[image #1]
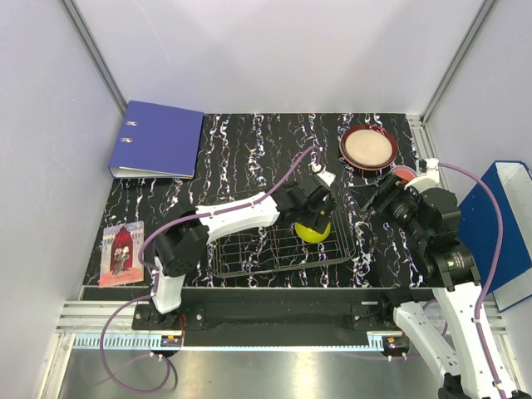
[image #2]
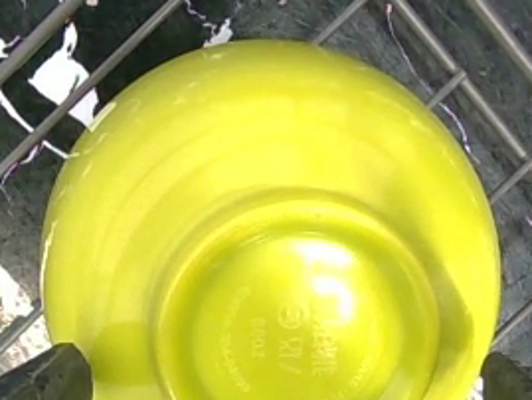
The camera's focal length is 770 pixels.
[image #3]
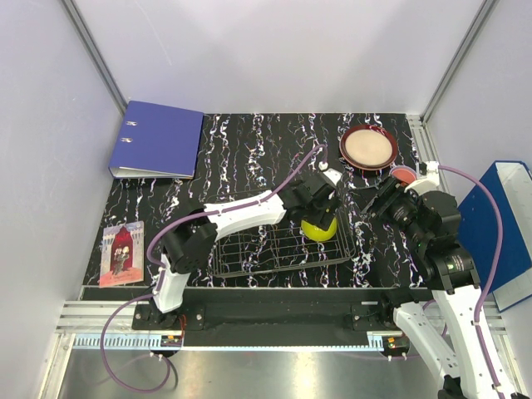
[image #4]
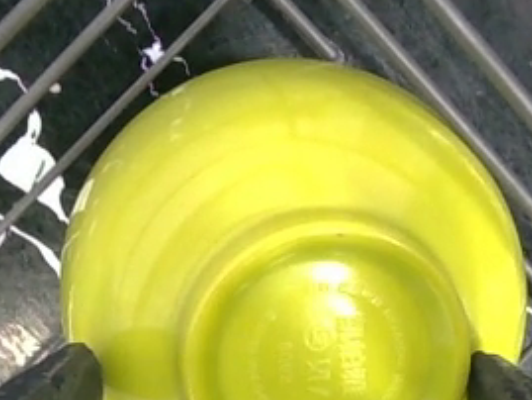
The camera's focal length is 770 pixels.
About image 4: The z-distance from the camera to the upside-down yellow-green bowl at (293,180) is 13.3cm.
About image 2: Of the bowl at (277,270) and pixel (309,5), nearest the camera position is the bowl at (277,270).
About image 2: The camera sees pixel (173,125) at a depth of 15.0cm.
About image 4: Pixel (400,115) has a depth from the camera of 14.7cm.
